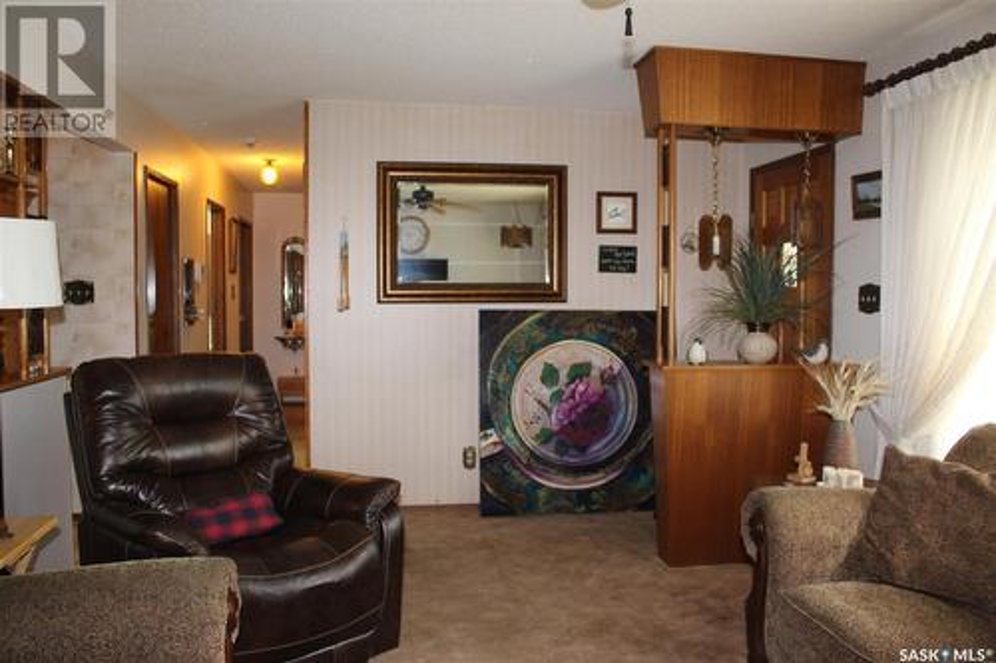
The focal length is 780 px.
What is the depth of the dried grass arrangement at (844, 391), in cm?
324.4
